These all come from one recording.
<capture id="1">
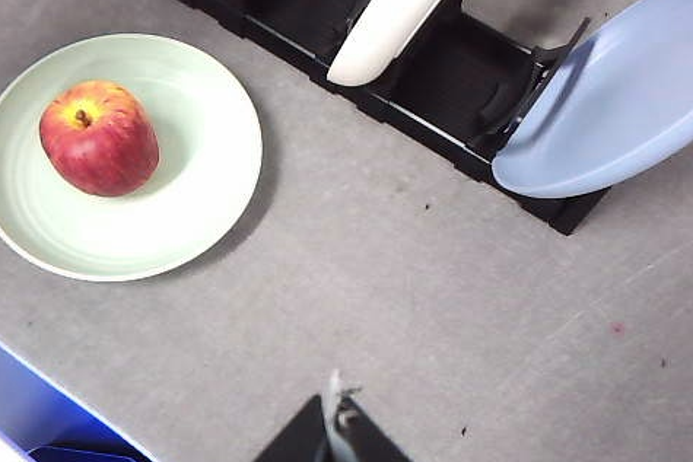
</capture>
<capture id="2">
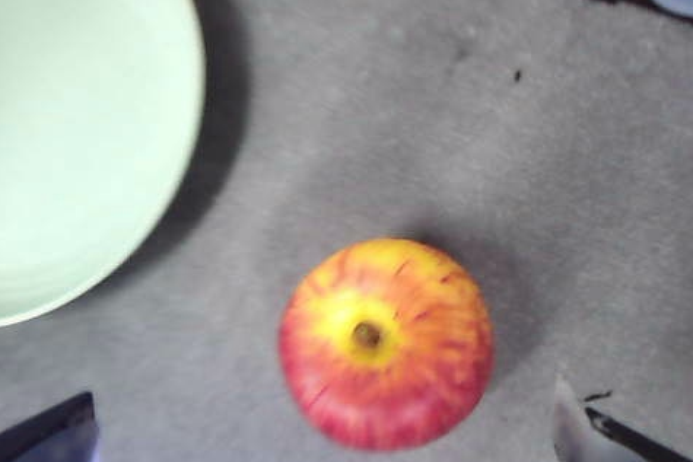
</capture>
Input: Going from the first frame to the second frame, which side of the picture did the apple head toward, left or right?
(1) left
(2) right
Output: (2) right
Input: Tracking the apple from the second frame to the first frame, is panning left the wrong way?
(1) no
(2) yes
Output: (1) no
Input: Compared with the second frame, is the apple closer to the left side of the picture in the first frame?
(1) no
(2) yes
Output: (2) yes
